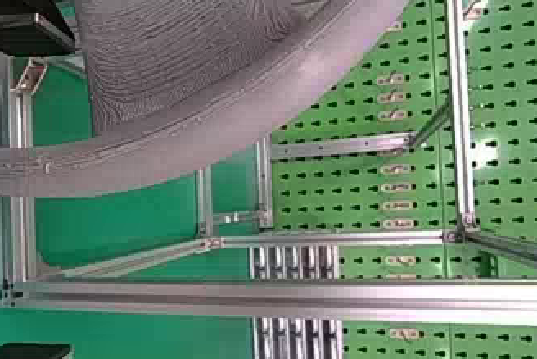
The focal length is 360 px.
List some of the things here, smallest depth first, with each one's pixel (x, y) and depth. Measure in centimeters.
1. aluminum profile frame: [123, 266]; 38.9 cm
2. aluminum profile frame: [203, 177]; 64.3 cm
3. aluminum profile frame: [220, 218]; 71.6 cm
4. green metal pegboard: [464, 261]; 93.2 cm
5. aluminum profile frame: [397, 141]; 94.7 cm
6. green metal pegboard: [441, 81]; 95.1 cm
7. green metal pegboard: [395, 261]; 97.6 cm
8. green metal pegboard: [333, 194]; 102.3 cm

